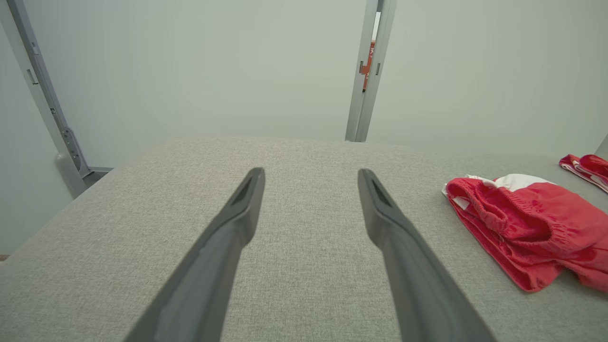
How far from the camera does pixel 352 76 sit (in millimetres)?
715

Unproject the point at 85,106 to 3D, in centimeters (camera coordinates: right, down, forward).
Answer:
(-73.1, -18.9, 74.6)

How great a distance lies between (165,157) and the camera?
396 millimetres

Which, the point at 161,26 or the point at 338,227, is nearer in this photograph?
the point at 338,227

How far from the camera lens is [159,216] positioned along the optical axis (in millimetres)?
270

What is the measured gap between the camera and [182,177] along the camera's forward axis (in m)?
0.340

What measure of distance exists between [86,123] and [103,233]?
2.570ft

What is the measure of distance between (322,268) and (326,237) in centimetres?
3.7

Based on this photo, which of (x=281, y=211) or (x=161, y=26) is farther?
(x=161, y=26)

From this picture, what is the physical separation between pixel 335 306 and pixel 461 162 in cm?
38.3

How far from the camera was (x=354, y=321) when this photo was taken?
0.187 m

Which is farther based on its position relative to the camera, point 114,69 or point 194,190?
point 114,69

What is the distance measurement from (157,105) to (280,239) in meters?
0.728

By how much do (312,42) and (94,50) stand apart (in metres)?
0.650

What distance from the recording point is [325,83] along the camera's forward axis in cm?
72.2

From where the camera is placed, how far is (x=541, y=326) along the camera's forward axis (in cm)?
18.8

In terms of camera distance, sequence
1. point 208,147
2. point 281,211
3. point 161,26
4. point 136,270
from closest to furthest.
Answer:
1. point 136,270
2. point 281,211
3. point 208,147
4. point 161,26

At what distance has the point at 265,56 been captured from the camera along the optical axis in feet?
2.241

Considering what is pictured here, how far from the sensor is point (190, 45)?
0.666 metres

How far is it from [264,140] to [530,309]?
16.99 inches

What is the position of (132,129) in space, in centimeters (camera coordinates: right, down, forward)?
(-59.5, -11.5, 79.0)

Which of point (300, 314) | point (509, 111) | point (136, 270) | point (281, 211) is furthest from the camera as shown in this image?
point (509, 111)

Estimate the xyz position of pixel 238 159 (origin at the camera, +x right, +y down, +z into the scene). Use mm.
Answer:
(-109, -6, 388)
